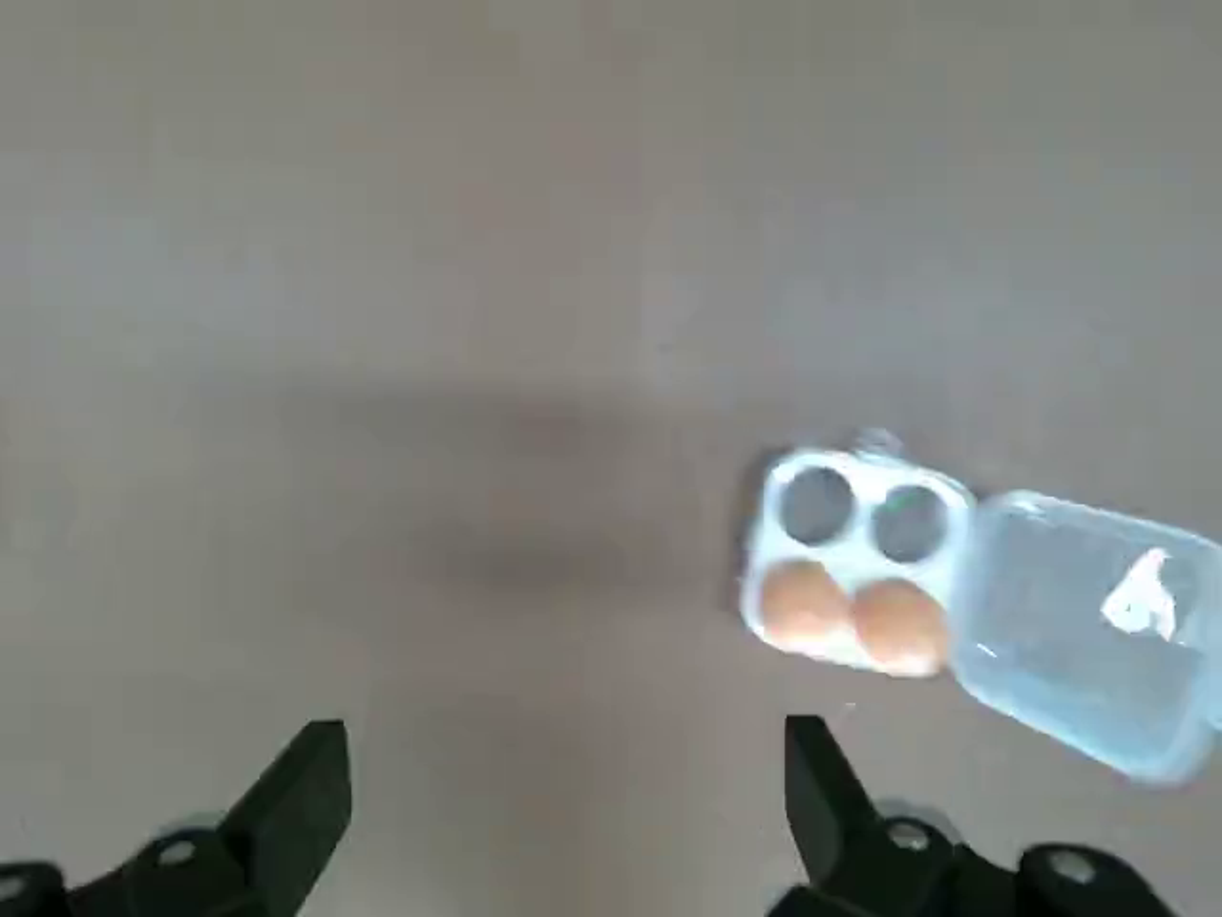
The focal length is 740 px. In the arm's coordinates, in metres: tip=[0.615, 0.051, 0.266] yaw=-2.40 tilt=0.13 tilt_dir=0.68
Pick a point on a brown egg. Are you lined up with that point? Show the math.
Brown egg: pixel (804, 606)
Spot straight below the gripper: (660, 510)
Gap right in the image ≈ 0.074 m
Gap up in the image ≈ -0.038 m
Image right, in the arm's axes = (cos(yaw), sin(yaw)) = (cos(-2.40), sin(-2.40)) = (-0.737, -0.675)
Image up, in the arm's axes = (-sin(yaw), cos(yaw)) = (0.675, -0.737)
Move = gap right × image right + gap up × image up = 0.074 × (-0.737, -0.675) + (-0.038) × (0.675, -0.737) = (-0.080, -0.022) m
Target = tip + move = (0.615, 0.051) + (-0.080, -0.022) = (0.535, 0.029) m
Length of the move = √((-0.080)² + (-0.022)²) = 0.083 m
Lined up (within 0.02 m)? 0.083 ≥ 0.02, so no
